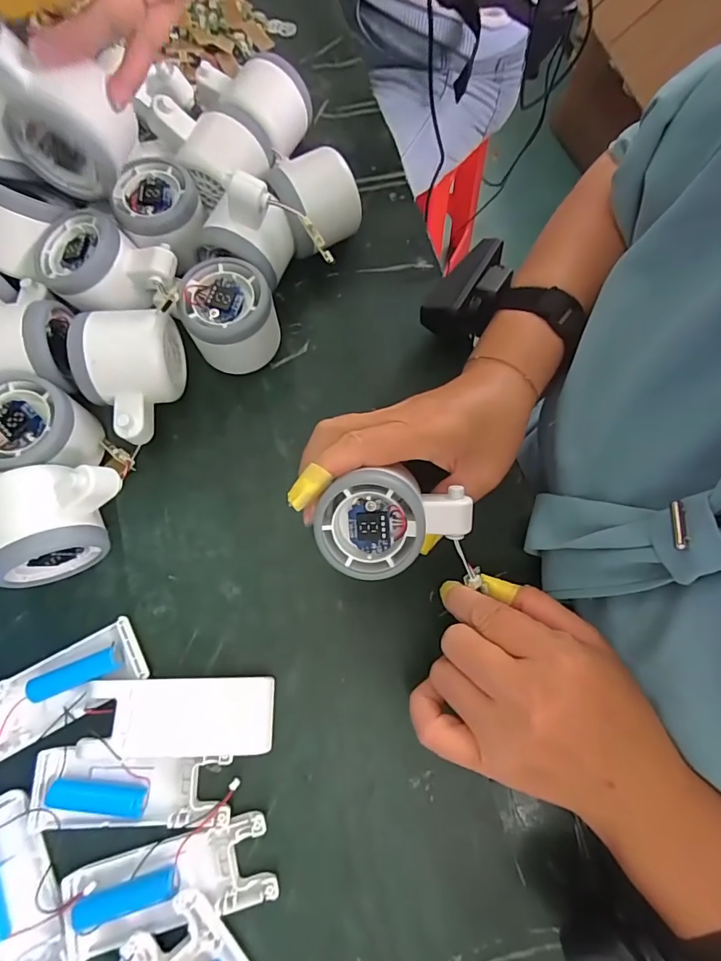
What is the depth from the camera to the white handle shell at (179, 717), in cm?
26.1
